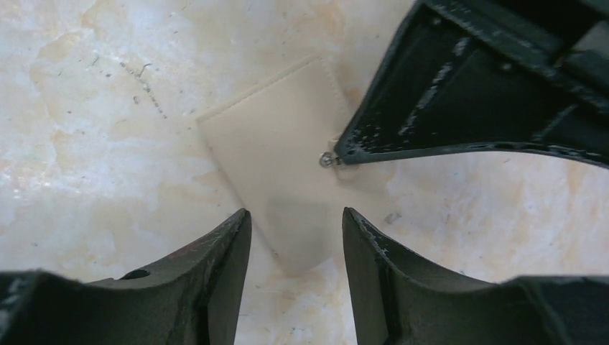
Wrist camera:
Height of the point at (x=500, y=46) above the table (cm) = 10.4
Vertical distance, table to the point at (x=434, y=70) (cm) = 7.7
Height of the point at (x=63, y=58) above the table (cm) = 0.0
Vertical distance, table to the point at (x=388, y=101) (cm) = 6.0
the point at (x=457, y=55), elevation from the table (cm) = 8.5
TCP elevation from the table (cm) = 4.3
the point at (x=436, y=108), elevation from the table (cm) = 7.7
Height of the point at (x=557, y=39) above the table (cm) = 11.5
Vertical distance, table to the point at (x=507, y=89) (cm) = 9.7
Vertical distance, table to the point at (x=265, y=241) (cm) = 0.0
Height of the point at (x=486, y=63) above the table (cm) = 9.2
